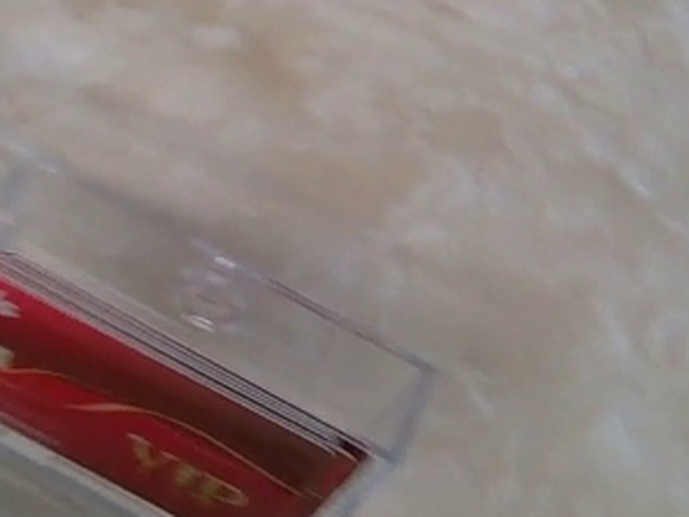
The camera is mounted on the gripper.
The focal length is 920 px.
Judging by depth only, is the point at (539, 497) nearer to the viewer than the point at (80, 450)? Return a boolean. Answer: false
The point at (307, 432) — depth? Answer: Close to 7.2 in.
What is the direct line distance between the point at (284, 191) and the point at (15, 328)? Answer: About 5.8 in apart.
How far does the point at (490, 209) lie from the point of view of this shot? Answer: Roughly 13.6 in.
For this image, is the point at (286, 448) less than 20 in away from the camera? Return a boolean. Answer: true
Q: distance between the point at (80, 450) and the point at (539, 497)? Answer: Looks like 6.2 in.
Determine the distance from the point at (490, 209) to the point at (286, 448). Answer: That's roughly 7.2 in.
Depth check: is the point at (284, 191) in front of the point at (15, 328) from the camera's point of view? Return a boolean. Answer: false
